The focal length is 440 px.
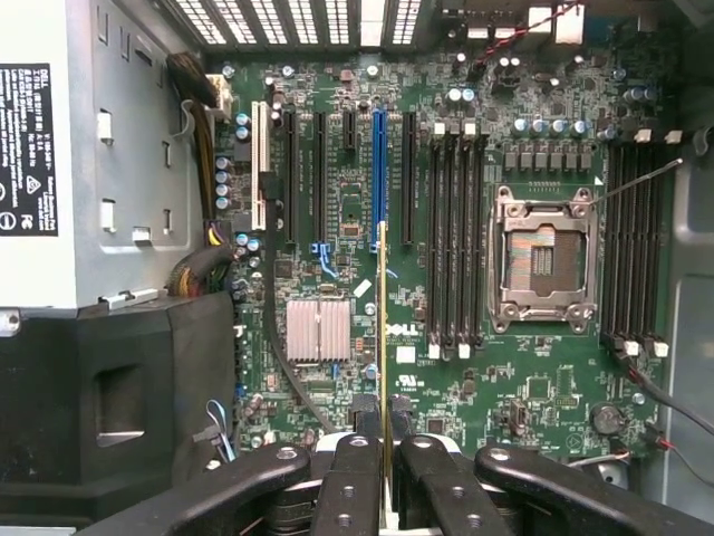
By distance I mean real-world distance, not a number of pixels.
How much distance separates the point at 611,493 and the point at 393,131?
0.265 m

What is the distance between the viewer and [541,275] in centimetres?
30.9

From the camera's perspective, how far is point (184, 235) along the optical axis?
279 millimetres

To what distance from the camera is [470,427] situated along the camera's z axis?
1.053ft

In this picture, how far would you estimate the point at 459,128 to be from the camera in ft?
0.961

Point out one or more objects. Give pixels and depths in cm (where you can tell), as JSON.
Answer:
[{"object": "ram", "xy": [384, 324]}, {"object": "motherboard", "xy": [558, 391], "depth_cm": 31.8}, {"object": "CPU socket", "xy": [541, 259], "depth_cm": 30.9}, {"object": "ribbed silver heatsink", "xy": [318, 329], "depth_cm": 31.1}, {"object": "grey power supply", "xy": [123, 145], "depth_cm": 20.5}]

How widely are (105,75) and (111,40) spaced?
18mm

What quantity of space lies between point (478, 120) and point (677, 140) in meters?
0.130

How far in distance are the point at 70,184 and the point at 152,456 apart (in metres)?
0.121

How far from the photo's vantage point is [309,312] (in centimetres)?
30.9

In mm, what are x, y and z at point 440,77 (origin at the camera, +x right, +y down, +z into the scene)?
(59, -136, 305)

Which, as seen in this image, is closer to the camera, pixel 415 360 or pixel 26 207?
pixel 26 207

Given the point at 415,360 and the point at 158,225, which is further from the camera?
the point at 415,360

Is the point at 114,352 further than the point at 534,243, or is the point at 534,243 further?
the point at 534,243

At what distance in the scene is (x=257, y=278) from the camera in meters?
0.315

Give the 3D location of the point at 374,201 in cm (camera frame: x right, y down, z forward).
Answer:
(1.3, -5.0, 30.4)

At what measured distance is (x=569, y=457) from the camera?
0.322 m

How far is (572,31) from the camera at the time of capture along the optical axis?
27.4 cm
